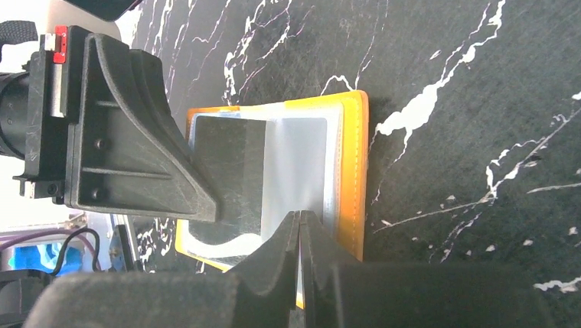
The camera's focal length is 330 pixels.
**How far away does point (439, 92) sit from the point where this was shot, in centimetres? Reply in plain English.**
The z-distance from the camera to point (439, 92) is 11 centimetres.

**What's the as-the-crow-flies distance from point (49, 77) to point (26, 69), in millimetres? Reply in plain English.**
Taking depth into account, point (49, 77) and point (26, 69) are 52 millimetres apart.

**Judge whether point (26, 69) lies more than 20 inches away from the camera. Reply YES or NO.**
NO.

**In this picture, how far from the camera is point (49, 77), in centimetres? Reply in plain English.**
Looking through the camera, point (49, 77) is about 18 centimetres away.

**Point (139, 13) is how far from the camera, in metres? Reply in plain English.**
The camera sees point (139, 13) at a depth of 0.41 metres.

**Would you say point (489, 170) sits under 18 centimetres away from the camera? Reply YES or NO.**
YES.

